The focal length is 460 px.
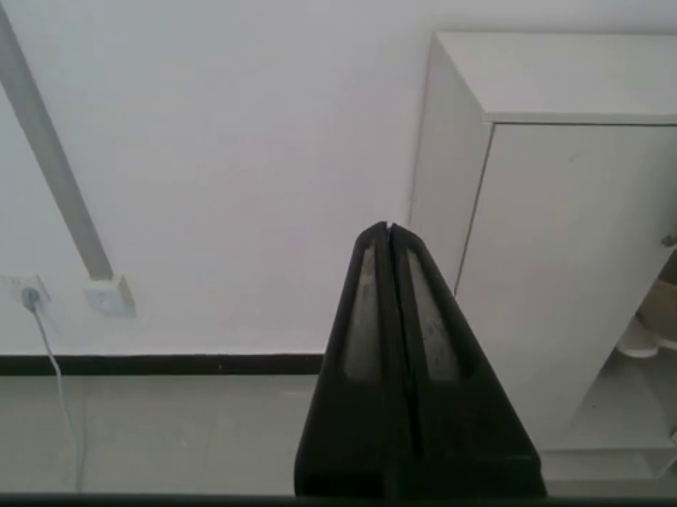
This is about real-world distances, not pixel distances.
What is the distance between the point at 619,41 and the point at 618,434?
614 mm

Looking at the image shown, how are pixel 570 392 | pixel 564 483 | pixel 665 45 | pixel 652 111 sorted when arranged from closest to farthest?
pixel 652 111 → pixel 665 45 → pixel 570 392 → pixel 564 483

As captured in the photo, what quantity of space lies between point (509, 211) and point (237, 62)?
375 mm

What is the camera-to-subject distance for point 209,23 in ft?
1.78

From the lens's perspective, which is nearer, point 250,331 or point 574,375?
point 574,375

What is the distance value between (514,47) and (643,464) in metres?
0.79

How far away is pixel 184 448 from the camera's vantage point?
0.85m

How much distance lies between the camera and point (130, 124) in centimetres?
61.9

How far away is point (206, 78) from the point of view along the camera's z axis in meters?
0.58

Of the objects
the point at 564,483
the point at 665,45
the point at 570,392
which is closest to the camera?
the point at 665,45

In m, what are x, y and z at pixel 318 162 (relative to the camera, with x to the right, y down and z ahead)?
(-0.029, -0.128, 0.657)

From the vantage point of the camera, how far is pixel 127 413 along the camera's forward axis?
0.90 metres

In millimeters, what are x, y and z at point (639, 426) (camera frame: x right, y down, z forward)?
(513, 294, 765)

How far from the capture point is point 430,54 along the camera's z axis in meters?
0.56

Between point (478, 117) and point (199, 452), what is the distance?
30.27 inches

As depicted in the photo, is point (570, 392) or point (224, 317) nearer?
point (570, 392)

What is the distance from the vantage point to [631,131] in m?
0.37

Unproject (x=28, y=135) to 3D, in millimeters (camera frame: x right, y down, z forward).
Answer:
(-400, -152, 608)

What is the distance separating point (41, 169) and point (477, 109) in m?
0.58

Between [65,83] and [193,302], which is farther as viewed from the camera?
[193,302]

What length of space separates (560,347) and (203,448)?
0.65m

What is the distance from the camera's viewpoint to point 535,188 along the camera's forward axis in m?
0.40

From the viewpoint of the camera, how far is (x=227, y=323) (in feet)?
2.85
